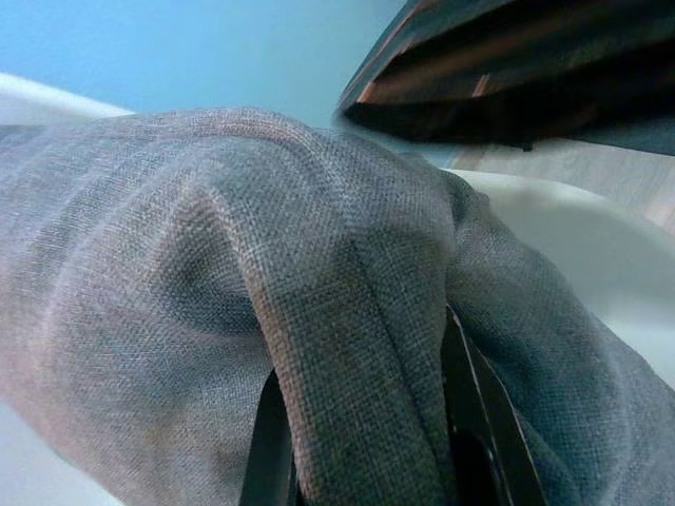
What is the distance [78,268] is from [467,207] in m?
0.090

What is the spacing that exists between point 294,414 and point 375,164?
0.042 m

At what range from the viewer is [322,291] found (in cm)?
6.1

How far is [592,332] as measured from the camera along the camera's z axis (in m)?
0.099

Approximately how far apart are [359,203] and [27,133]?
14.0cm

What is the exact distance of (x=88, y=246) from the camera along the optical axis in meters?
0.081

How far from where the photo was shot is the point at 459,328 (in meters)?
0.081

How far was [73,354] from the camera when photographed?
0.278 feet

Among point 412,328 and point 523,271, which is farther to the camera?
point 523,271

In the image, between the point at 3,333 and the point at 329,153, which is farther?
the point at 3,333

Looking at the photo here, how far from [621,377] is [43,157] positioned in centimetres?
16.0

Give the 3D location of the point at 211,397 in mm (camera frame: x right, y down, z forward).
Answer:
(-26, 29, 86)

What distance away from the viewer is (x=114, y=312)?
7.7cm

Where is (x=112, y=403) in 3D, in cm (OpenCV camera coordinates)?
(-4.7, 3.1, 8.8)

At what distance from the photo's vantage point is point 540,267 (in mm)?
111

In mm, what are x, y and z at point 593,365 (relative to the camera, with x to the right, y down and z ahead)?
(54, 25, 92)

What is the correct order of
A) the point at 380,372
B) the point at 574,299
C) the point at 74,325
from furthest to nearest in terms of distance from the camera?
1. the point at 574,299
2. the point at 74,325
3. the point at 380,372

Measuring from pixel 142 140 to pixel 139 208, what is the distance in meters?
0.040

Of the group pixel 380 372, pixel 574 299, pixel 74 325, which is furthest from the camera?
pixel 574 299

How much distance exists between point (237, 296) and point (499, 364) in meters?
0.060

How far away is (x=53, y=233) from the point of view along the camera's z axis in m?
0.091

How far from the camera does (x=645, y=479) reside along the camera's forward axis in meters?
0.091
